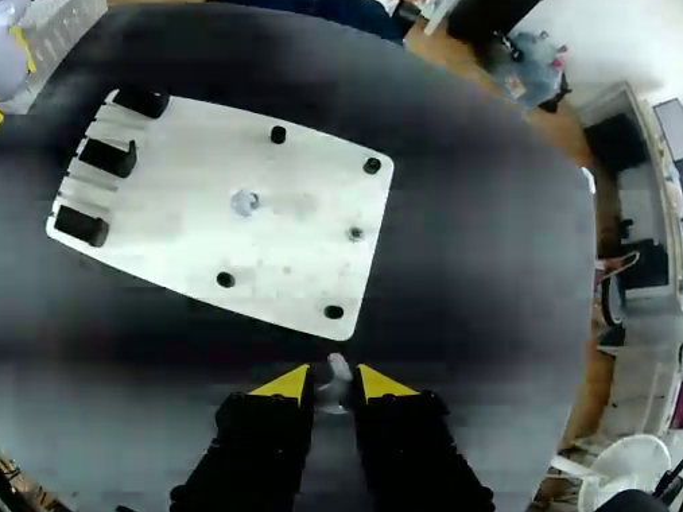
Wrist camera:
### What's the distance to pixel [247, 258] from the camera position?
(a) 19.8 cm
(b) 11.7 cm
(a) 19.8 cm

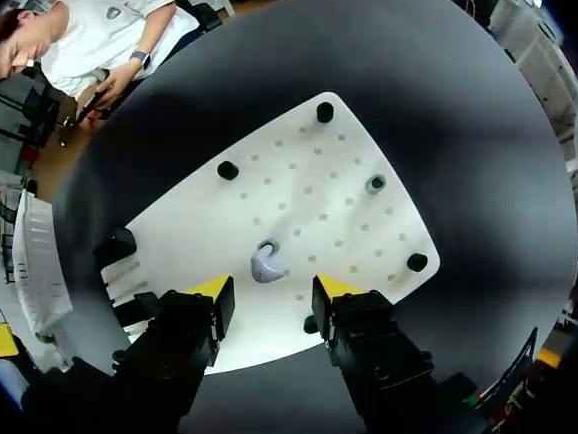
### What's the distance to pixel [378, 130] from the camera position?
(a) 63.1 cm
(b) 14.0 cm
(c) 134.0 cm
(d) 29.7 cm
(b) 14.0 cm

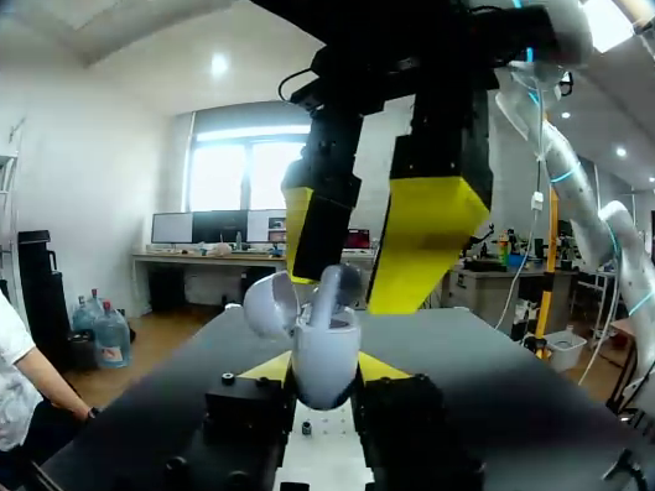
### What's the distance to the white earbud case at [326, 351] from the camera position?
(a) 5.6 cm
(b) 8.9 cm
(b) 8.9 cm

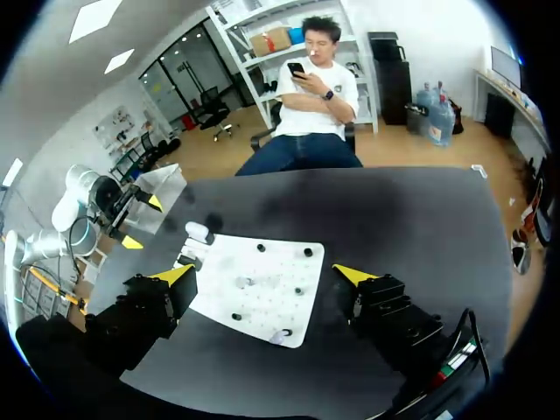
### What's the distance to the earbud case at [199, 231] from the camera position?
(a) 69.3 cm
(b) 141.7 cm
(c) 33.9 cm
(c) 33.9 cm

